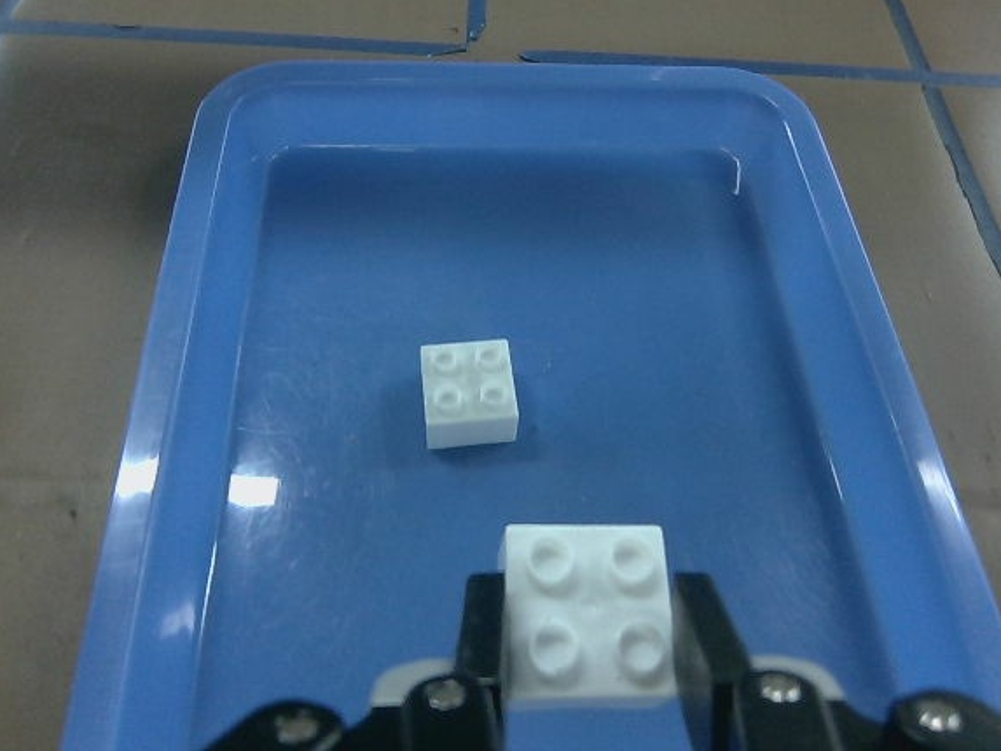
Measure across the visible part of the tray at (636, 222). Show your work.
Real size: about 26.1 cm
Opposite edges: (133, 408), (914, 387)
Size in pixels = sqrt((914 - 133)^2 + (408 - 387)^2) = 781 px
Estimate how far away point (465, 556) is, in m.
0.27
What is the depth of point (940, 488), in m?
0.26
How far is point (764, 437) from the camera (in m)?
0.30
